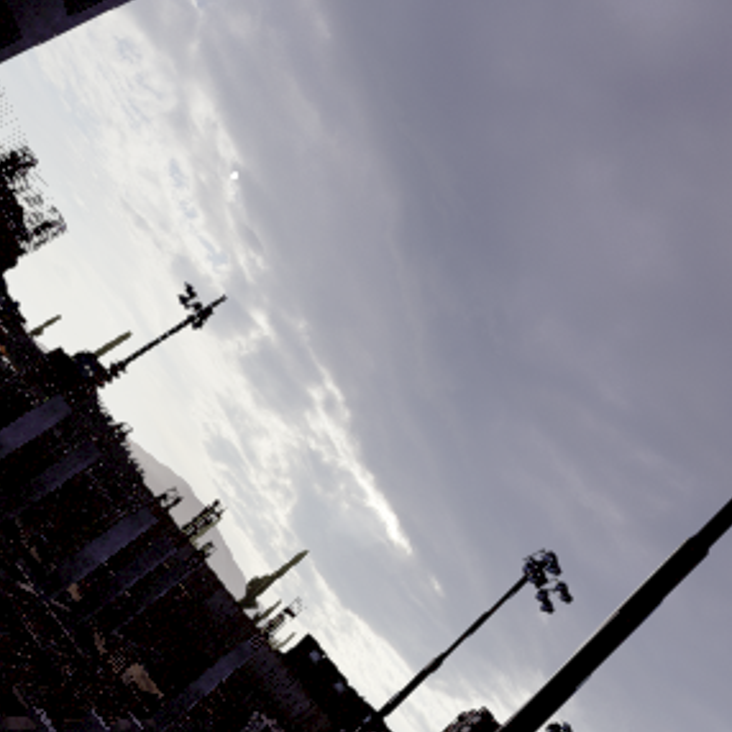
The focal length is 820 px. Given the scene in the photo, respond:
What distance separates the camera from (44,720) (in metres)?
15.5

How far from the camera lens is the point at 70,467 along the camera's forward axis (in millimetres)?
32611

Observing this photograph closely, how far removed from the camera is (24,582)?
2623cm

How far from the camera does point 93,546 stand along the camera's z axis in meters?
26.6

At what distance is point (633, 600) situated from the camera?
10.4 meters

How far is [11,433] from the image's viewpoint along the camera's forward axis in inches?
1098

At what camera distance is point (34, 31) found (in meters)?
29.9
